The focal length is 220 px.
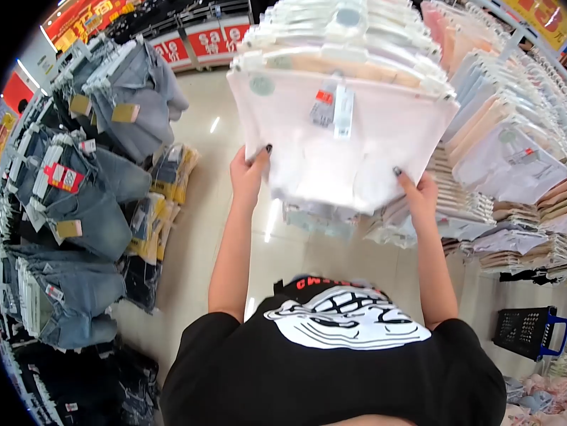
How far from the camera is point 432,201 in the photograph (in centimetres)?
30.1

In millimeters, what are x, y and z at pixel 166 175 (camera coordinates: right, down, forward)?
(-853, -282, 1419)

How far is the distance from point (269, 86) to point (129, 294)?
175.7cm

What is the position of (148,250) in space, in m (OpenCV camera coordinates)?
(-0.927, 0.231, 1.265)

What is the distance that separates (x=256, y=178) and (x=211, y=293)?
0.21 meters

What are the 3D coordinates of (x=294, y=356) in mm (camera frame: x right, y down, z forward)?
(8, 152, 198)

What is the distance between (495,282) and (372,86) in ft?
6.32

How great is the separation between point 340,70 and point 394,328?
34.4 cm

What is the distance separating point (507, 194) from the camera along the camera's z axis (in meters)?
0.32

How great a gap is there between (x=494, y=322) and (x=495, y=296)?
23.6 centimetres

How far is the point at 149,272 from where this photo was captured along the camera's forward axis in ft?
4.37

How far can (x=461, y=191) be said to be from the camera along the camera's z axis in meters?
0.45

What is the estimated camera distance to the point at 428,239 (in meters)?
0.31

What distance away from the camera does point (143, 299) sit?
128.4 cm

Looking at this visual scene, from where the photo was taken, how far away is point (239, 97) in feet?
0.89

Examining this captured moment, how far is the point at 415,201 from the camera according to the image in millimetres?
316

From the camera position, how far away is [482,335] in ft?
3.31
